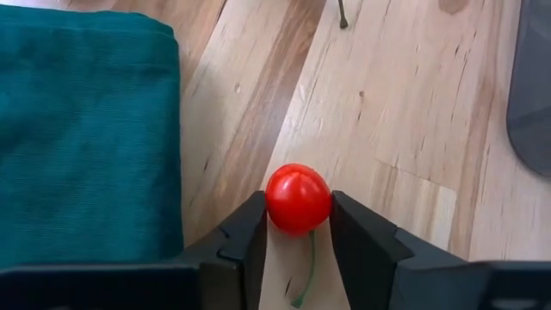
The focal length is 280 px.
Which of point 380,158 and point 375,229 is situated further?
point 380,158

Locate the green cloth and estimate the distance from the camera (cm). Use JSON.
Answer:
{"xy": [87, 129], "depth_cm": 9.8}

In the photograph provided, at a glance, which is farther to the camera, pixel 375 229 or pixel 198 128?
pixel 198 128

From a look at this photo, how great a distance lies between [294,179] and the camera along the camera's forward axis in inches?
3.84

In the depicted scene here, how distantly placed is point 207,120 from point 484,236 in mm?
136

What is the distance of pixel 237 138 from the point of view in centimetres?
11.8

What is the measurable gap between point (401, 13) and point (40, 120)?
0.168m

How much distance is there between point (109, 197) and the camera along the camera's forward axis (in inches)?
3.74

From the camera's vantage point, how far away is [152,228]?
0.096 metres

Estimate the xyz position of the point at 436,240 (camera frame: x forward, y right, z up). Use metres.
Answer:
(0.123, 0.071, -0.037)

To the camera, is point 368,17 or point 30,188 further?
point 368,17

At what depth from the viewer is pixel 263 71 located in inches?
4.97

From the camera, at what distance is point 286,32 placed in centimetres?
13.2

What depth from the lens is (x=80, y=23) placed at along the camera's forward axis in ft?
0.343

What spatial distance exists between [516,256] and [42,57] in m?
0.214

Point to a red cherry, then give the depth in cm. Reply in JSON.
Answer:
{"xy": [297, 198], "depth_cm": 9.5}

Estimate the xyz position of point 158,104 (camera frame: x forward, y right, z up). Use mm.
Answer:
(104, -44, 20)

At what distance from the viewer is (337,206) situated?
0.094 metres

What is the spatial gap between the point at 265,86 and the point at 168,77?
4.1 cm
